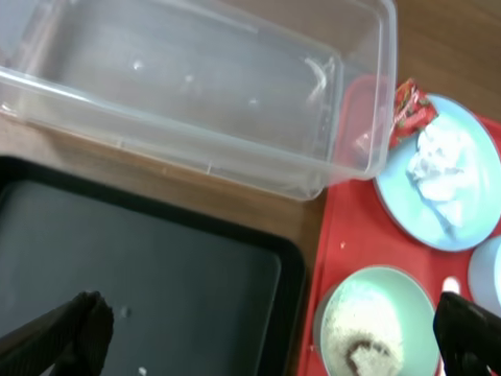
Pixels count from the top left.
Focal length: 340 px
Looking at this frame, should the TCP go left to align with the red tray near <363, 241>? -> no
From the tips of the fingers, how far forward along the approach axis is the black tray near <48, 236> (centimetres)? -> Roughly 15.9 centimeters.
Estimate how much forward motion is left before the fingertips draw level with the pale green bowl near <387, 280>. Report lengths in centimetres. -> The pale green bowl near <387, 280> is 19.1 centimeters ahead.
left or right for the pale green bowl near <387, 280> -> right
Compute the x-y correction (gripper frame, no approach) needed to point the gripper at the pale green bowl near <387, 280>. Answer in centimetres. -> The sideways and vertical offset from the gripper's axis to the pale green bowl near <387, 280> is 11.4 centimeters right and 15.6 centimeters down.
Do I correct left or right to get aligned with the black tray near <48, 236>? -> I'm going with left.
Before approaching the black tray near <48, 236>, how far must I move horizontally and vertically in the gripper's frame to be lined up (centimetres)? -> To line the gripper up with the black tray near <48, 236> in its own frame, it should move 18.4 centimeters left and 8.4 centimeters down.
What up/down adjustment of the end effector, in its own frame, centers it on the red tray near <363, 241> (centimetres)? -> The up/down offset of the red tray near <363, 241> from the tool axis, in gripper coordinates, is 13.6 centimeters down.
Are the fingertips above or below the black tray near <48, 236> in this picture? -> In the picture, the fingertips are below the black tray near <48, 236>.
